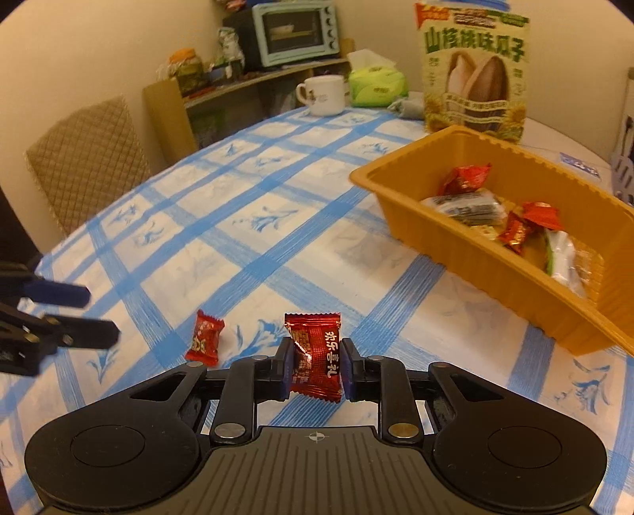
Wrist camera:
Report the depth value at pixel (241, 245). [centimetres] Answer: 29.6 cm
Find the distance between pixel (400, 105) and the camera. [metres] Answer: 0.514 m
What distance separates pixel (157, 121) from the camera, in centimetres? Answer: 96.7 cm
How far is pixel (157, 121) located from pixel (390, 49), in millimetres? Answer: 1057 mm
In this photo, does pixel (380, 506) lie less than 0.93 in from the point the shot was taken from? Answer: No
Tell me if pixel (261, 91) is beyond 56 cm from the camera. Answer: Yes
